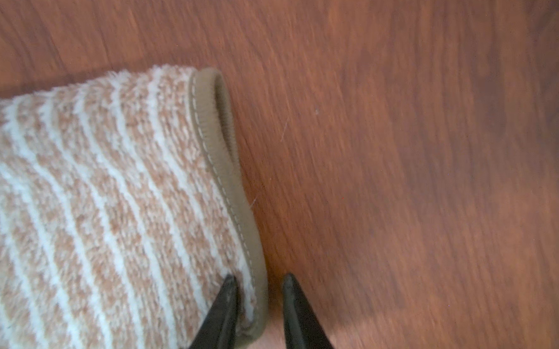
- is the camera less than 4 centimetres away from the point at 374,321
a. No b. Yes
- a.
